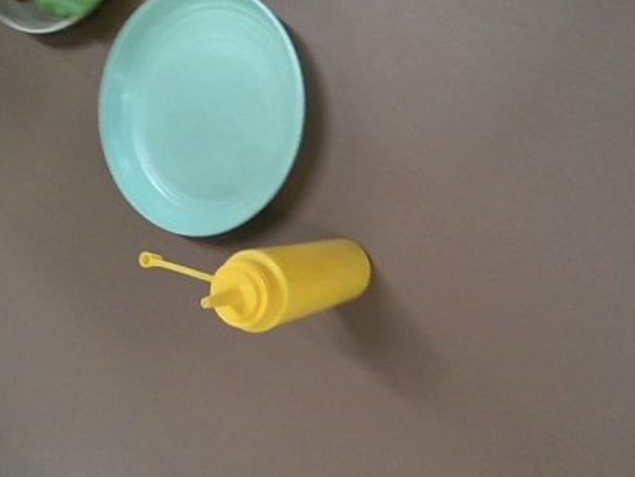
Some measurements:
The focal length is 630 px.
Query: What's the range from the camera to point (315, 345)? Reply in plain English.
Result: Somewhere near 500 mm.
Query: I'd like to know the distance between point (353, 316) and point (518, 167). Reply in plain English.
Result: Around 162 mm.
Query: How far is point (353, 316) from me, looking through this camera? Reply in plain English.
Result: Approximately 484 mm.
Query: Find the distance between point (394, 384) and the camera. Reply in plain English.
Result: Around 470 mm.
Query: Is point (100, 319) at a shallower depth than point (438, 97)? Return a boolean.
Result: False
Query: Is point (172, 85) at less than 300 mm from the camera? Return a boolean.
Result: False
Query: Not the pixel distance, the real one: how far is point (315, 345) from point (394, 384)? Reply in plain English.
Result: It's about 71 mm.
Query: Quick sanity check: point (518, 167) more than 190 mm out from the camera? Return a boolean.
Result: True
